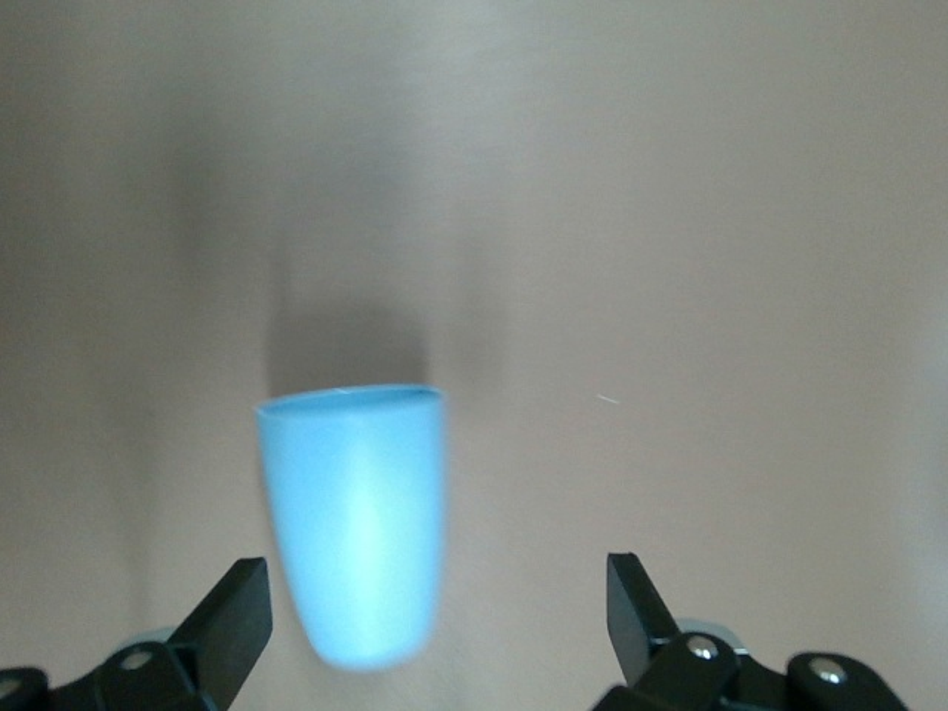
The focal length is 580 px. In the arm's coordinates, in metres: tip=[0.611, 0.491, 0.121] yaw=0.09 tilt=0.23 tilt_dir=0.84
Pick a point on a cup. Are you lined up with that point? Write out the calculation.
Cup: pixel (356, 519)
Spot straight below the gripper: (424, 522)
Gap right in the picture ~ -0.025 m
Gap up in the picture ~ 0.005 m
Picture right, in the arm's axes = (cos(yaw), sin(yaw)) = (cos(0.09), sin(0.09)) = (0.996, 0.090)
Picture up, in the arm's axes = (-sin(yaw), cos(yaw)) = (-0.090, 0.996)
Move = gap right * picture right + gap up * picture up = -0.025 * (0.996, 0.090) + 0.005 * (-0.090, 0.996) = (-0.025, 0.003) m
Goal = tip + move = (0.611, 0.491) + (-0.025, 0.003) = (0.586, 0.494) m
Distance to move = sqrt((-0.025)**2 + 0.003**2) = 0.025 m
Lined up (within 0.02 m)? 0.025 >= 0.02, so no
